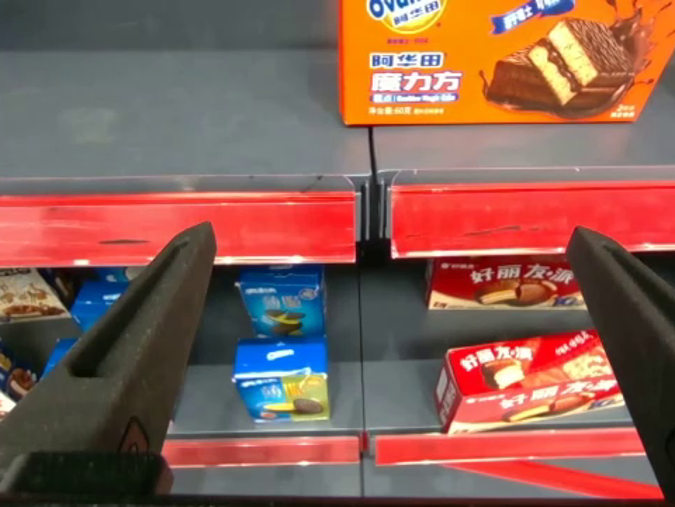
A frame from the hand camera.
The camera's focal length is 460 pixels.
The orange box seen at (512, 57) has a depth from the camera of 240 millimeters.
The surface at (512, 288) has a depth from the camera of 623 millimeters.
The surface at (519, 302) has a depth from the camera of 645 millimeters.
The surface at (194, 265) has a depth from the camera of 107 millimeters.
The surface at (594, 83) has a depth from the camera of 250 millimeters.
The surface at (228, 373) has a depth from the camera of 608 millimeters.
